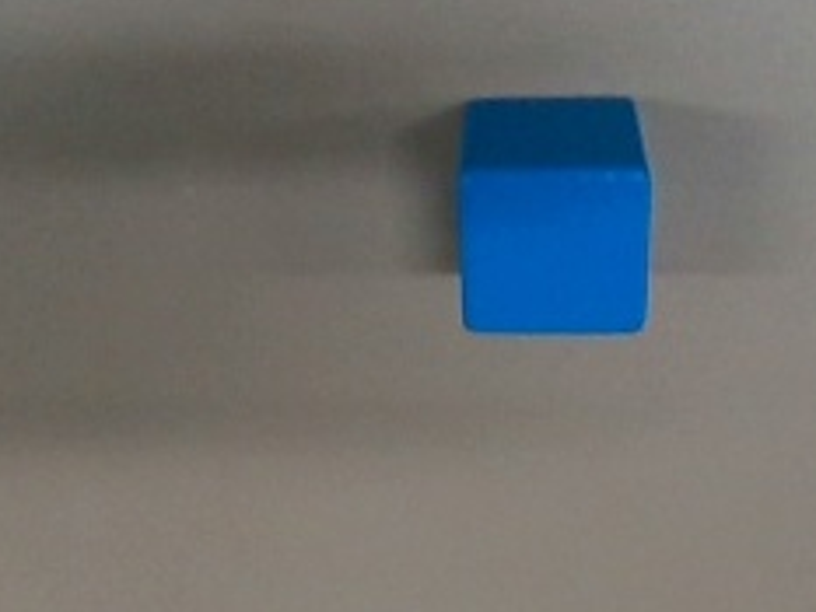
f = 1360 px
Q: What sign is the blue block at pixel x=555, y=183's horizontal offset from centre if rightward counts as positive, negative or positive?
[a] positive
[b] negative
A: [a] positive
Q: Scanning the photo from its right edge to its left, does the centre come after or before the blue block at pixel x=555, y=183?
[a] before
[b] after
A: [b] after
